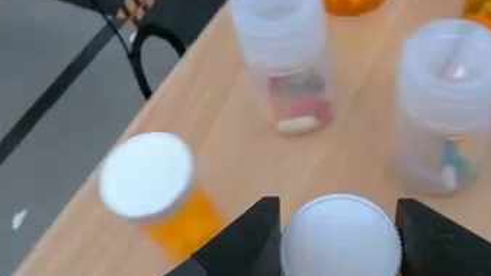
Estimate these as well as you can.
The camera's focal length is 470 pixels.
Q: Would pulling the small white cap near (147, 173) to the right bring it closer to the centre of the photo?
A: Yes
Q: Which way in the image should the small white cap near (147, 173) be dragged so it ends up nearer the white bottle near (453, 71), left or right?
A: Right
